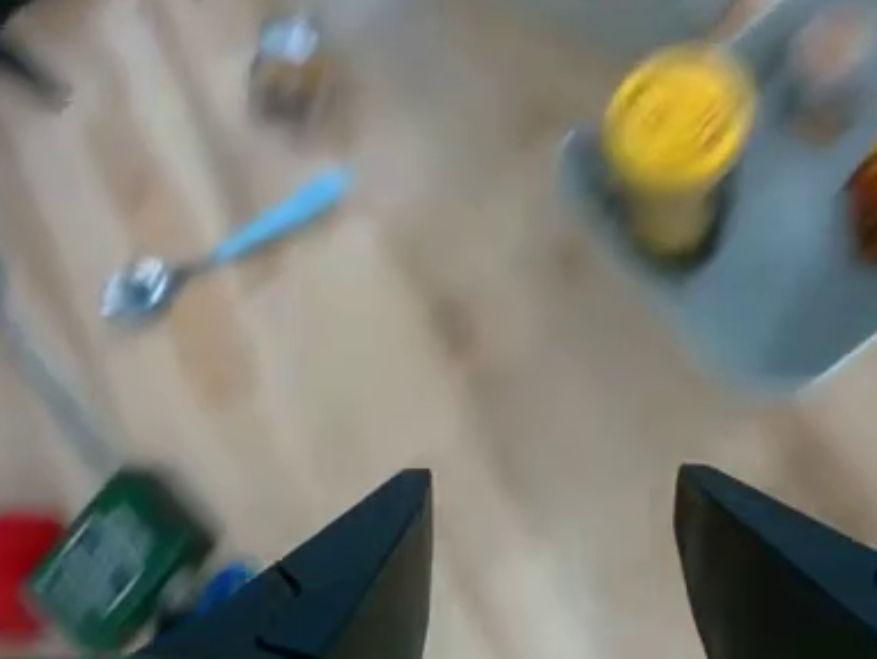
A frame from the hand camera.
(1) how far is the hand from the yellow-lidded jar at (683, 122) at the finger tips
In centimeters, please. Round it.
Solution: 19 cm.
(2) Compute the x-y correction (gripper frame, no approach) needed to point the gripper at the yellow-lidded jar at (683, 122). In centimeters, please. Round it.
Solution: 5 cm to the right; 5 cm up.
